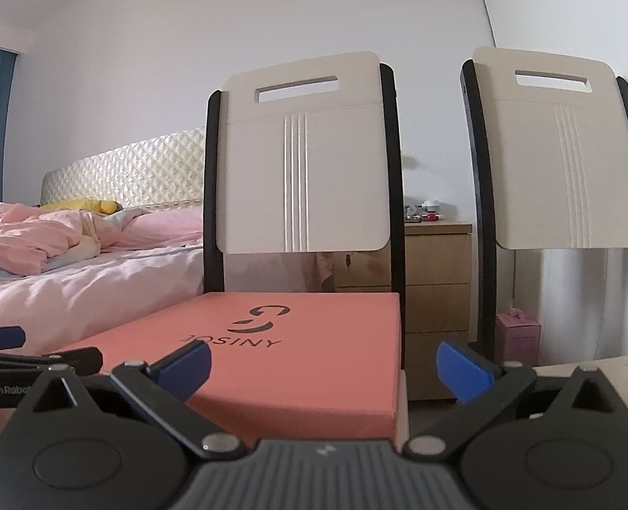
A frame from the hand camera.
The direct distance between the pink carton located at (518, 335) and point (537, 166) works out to 75.2 cm.
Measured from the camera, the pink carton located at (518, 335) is 97.9 cm away.
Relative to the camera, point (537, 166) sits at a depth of 43.3 cm.
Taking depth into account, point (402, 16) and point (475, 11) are 34.0 cm apart.
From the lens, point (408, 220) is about 119.3 cm away.
